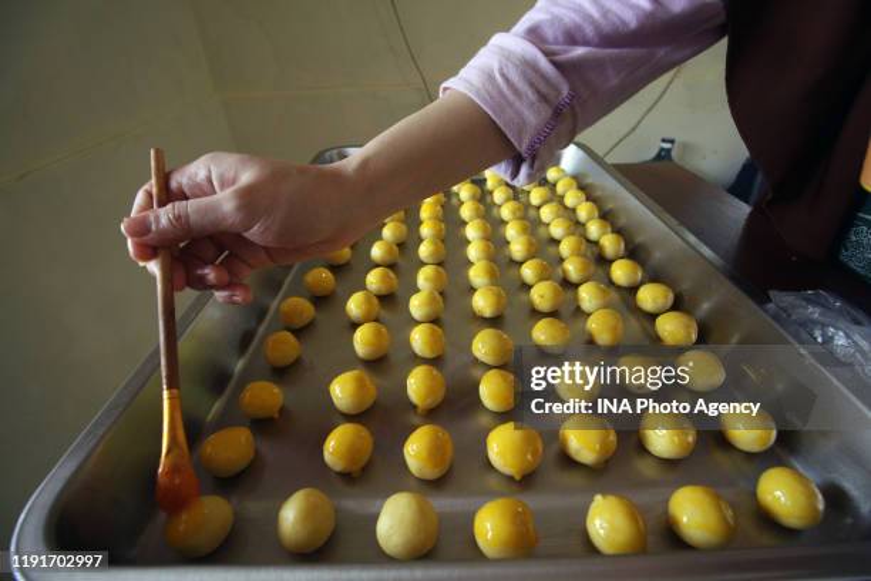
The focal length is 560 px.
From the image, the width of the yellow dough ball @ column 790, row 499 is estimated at 2 cm.
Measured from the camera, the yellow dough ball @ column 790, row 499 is 21 cm away.
